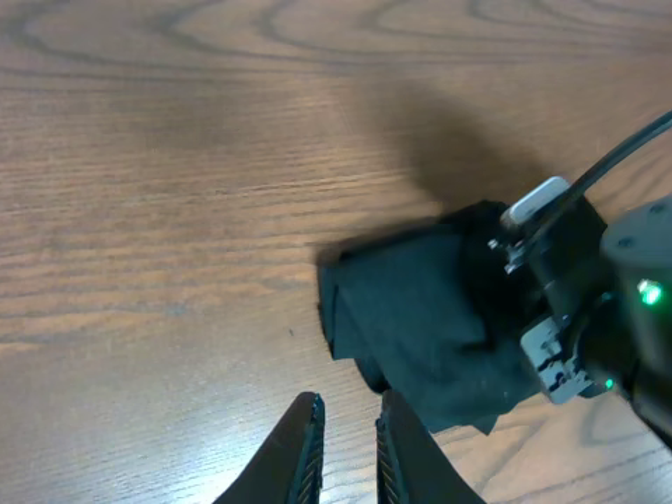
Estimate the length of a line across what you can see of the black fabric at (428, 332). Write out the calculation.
Physical size ~ 17.5 cm
Edge pixels: (406, 233), (449, 426)
Apparent size = sqrt((449 - 406)**2 + (426 - 233)**2) = 198 px
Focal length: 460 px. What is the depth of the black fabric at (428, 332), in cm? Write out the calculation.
Distance = focal length * physical size / apparent size = 460 * 17.5 / 198 = 40.7 cm
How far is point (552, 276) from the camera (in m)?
0.269
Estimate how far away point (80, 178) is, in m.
0.353
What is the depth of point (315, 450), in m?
0.072
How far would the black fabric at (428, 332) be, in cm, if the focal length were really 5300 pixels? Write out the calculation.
Distance = focal length * physical size / apparent size = 5300 * 17.5 / 198 = 468.4 cm
